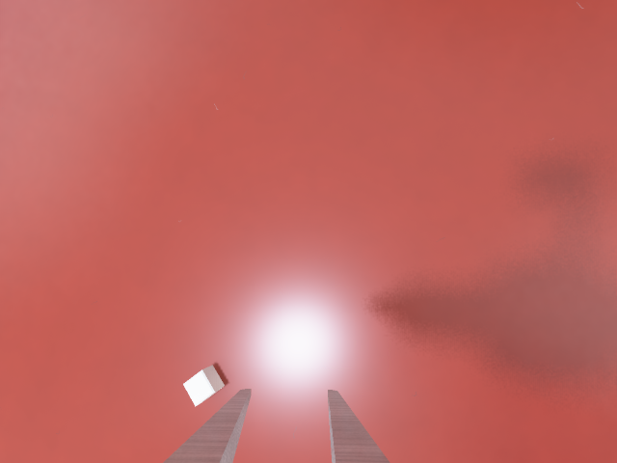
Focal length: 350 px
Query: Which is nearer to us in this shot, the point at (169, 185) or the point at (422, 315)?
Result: The point at (422, 315).
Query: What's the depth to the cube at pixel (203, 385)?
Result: 324 millimeters.
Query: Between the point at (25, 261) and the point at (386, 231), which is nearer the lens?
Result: The point at (386, 231).
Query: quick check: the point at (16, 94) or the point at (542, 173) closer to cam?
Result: The point at (542, 173).
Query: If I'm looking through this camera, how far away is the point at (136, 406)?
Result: 360 millimeters.
